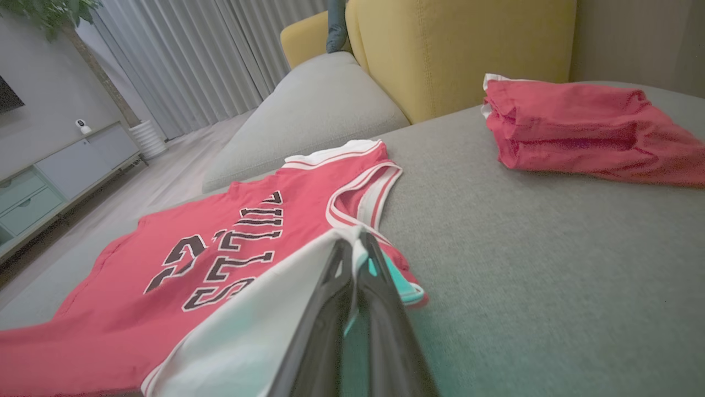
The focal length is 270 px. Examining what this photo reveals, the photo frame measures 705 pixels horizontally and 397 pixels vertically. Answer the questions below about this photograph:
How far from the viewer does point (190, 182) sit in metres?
1.90

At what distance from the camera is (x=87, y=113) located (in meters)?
2.57

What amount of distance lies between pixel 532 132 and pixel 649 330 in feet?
0.50

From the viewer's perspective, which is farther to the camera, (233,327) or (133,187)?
(133,187)

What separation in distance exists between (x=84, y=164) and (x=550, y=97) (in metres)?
3.08

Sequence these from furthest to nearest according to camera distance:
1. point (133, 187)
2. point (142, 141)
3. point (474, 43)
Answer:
point (142, 141), point (133, 187), point (474, 43)

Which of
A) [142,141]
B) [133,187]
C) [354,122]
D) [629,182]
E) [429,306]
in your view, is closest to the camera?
[429,306]

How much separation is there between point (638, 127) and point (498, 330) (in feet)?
0.60

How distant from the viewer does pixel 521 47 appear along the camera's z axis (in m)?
0.48

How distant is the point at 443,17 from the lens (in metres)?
0.46

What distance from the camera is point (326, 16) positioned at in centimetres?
231.8

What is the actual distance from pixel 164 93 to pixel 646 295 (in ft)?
14.91

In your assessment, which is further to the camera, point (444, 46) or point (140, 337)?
point (444, 46)

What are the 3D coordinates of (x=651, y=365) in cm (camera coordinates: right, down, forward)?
(14.5, 7.1, 12.3)

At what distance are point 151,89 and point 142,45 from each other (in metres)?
0.50

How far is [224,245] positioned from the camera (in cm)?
28.0

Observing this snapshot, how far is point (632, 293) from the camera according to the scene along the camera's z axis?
0.15 metres

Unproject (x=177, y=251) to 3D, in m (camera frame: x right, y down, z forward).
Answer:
(-0.208, 0.036, 0.319)

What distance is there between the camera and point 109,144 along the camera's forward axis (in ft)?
8.03

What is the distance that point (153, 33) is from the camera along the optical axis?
307.1 cm

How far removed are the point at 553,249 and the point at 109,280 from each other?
0.45 m

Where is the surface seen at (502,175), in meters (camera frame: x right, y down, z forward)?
(0.140, -0.042, 0.252)

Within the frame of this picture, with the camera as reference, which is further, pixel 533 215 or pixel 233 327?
pixel 533 215
